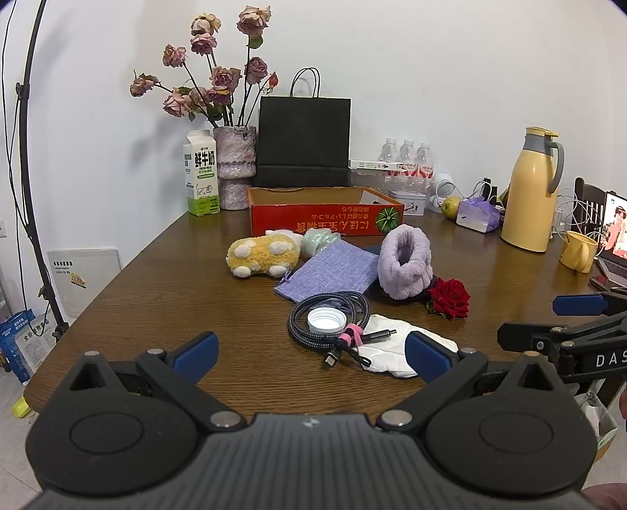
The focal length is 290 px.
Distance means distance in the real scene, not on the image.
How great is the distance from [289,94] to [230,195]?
363mm

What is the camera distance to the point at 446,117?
0.85m

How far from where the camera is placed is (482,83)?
79.3cm

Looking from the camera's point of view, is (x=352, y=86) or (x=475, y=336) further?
(x=352, y=86)

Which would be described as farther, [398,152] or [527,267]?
[398,152]

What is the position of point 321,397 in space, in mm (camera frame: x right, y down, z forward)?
(8, 112, 224)

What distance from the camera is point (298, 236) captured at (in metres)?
0.47

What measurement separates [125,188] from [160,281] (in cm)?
67.9

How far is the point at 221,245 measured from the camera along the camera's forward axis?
54.5 centimetres

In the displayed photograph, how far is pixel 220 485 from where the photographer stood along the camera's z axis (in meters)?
0.04

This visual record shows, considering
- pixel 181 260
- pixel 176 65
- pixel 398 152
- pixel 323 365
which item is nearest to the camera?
pixel 323 365

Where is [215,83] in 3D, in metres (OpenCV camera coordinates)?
(-0.232, -0.428, 0.581)

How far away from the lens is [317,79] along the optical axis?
0.78 m

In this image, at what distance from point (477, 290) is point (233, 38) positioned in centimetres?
94.5

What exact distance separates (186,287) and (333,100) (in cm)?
62.0

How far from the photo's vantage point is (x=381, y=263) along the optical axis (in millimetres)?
337

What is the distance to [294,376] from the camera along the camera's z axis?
0.811ft
